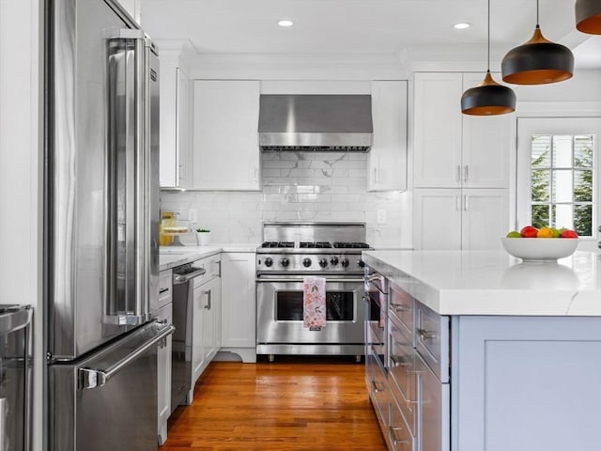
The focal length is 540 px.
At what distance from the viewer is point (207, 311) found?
3.70 m

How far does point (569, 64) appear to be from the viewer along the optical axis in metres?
2.21

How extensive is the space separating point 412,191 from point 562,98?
6.14 feet

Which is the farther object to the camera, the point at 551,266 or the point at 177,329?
the point at 177,329

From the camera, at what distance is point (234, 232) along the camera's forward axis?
16.2ft

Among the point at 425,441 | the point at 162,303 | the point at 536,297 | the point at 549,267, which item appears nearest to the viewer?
the point at 536,297

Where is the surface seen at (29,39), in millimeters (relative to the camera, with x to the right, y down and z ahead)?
(-661, -452, 1321)

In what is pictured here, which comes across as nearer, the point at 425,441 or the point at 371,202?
the point at 425,441

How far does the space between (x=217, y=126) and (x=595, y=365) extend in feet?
12.4

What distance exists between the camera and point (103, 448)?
5.19ft

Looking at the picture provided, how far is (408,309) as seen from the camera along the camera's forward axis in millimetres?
1911

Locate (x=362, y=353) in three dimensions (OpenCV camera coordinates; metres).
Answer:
(0.49, 1.02, 4.30)

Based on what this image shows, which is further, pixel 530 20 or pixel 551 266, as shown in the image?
pixel 530 20

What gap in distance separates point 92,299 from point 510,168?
421 cm

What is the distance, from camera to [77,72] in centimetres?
141

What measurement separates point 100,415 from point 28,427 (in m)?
0.27

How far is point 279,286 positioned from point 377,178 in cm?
125

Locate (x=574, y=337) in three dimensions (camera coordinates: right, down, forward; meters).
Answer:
(0.66, 0.27, 1.31)

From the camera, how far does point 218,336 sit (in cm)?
418

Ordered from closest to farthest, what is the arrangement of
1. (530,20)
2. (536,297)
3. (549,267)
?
1. (536,297)
2. (549,267)
3. (530,20)

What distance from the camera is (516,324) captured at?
51.8 inches

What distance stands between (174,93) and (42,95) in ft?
9.94

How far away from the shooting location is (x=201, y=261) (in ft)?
11.5
